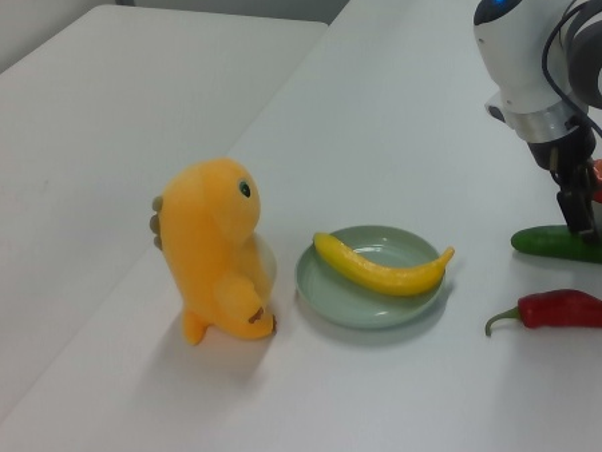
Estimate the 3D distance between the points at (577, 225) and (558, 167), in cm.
7.6
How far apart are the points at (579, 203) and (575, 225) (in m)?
0.04
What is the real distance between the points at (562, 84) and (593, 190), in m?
0.24
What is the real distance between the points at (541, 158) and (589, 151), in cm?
5.6
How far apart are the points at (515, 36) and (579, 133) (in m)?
0.16
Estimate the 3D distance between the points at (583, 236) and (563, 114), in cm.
18.0
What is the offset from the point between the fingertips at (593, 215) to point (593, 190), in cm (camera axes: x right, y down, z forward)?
0.9, -3.4, 2.6
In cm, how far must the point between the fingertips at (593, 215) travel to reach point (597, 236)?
5.1
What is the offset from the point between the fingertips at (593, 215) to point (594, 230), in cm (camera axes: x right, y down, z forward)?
-1.5, 1.8, -4.9
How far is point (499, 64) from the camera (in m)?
0.89
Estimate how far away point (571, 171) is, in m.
0.98
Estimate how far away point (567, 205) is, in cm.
97.4
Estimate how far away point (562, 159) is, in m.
0.97
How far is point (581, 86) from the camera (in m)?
0.82
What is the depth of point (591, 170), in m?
1.08
